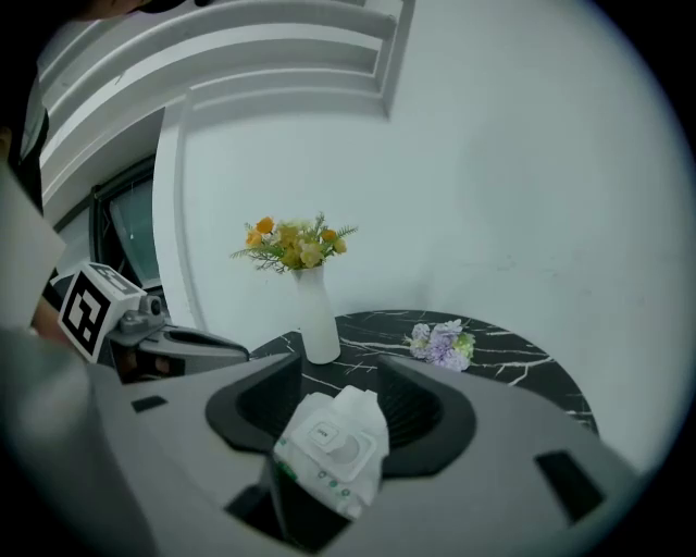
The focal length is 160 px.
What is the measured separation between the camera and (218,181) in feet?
1.552

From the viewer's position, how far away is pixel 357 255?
645 mm

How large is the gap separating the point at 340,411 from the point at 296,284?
0.265 metres

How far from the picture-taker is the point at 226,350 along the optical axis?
0.136m

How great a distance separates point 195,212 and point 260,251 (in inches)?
17.65

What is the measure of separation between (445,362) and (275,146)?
84.0 centimetres

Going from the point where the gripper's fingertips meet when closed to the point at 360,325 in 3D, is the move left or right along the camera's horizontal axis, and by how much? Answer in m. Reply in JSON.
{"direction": "right", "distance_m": 0.072}

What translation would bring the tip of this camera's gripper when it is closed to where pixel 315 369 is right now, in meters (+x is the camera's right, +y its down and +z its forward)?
(-0.054, 0.167, 0.253)

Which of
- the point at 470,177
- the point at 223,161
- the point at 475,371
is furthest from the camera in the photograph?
the point at 223,161

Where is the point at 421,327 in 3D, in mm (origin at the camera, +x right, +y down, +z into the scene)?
(179, 113, 337)

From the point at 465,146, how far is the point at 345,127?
0.498 meters

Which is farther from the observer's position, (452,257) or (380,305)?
(380,305)

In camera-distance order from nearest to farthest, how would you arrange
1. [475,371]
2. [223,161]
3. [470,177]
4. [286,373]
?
[286,373] → [475,371] → [470,177] → [223,161]

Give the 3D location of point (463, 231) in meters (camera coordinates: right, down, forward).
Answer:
(0.382, -0.144, 0.433)

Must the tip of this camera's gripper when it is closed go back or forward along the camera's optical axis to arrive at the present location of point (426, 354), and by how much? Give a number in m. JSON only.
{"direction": "forward", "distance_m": 0.200}

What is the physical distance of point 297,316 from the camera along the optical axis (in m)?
0.611

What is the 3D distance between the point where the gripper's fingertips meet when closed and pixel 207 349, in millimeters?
121

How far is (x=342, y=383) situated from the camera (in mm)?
305

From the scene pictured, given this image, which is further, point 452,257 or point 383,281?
point 383,281

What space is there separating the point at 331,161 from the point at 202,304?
0.743 meters

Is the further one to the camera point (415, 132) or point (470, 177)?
point (415, 132)

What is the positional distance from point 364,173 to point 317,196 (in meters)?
0.232

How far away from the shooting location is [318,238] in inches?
13.18

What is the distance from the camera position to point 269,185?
52.8 centimetres

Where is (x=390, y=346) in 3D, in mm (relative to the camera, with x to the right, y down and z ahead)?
(130, 182, 403)

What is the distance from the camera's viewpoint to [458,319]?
455 mm

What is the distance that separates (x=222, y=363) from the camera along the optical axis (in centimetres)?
12.4
